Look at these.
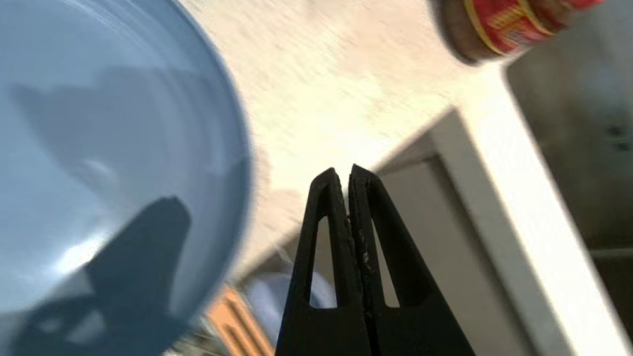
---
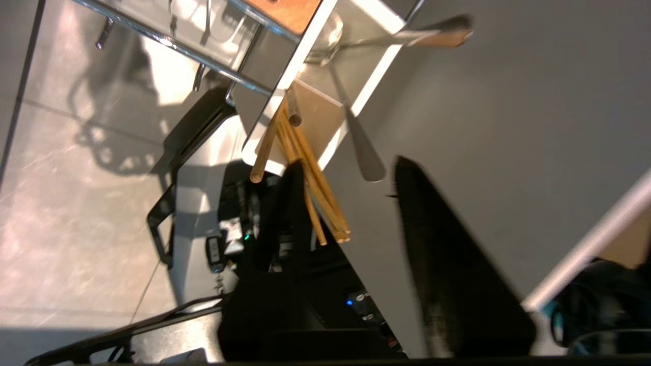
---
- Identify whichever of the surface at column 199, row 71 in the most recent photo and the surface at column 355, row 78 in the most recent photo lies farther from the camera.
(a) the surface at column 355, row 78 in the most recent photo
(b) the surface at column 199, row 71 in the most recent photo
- b
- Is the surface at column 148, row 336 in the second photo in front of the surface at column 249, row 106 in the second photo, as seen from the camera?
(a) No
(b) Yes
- a
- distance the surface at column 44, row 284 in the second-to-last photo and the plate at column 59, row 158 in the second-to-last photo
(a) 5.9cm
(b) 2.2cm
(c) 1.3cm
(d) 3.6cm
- a
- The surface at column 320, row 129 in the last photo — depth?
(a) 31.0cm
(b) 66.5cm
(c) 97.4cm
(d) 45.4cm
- a
